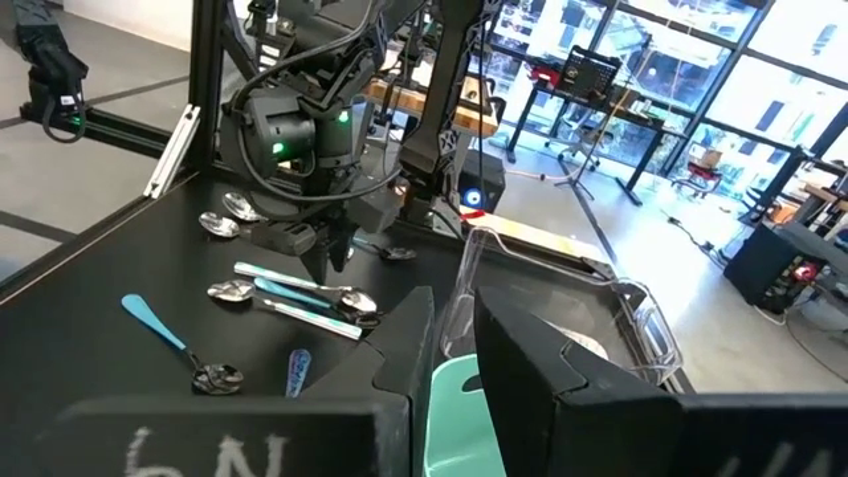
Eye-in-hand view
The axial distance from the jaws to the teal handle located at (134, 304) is 28.5 cm.
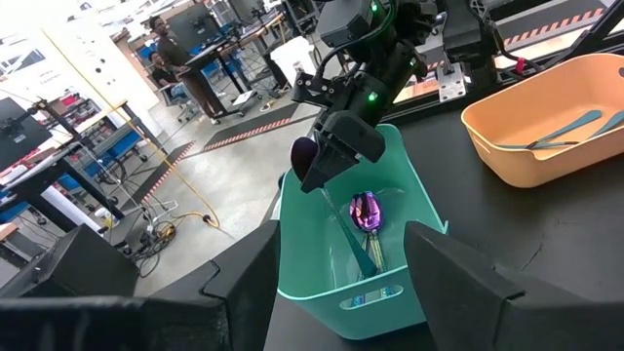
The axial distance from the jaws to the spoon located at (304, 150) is 26.9 cm.
